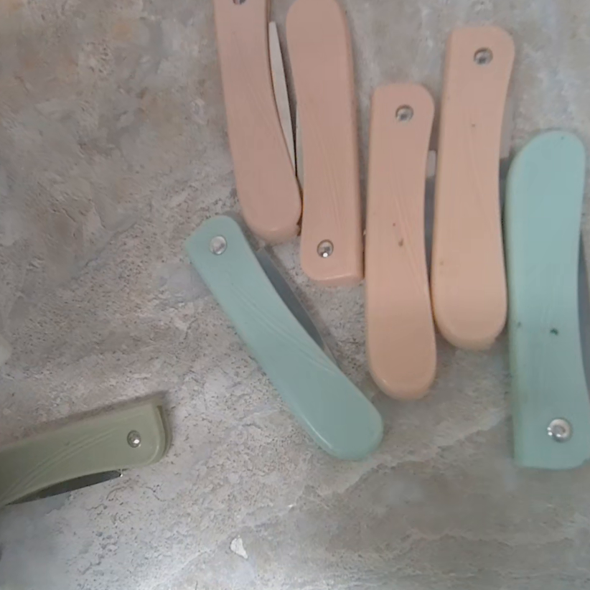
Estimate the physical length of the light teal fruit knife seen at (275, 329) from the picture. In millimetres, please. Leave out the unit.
97
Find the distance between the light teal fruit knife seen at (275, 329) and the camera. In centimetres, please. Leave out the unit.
17
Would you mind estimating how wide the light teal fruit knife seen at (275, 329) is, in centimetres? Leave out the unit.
2
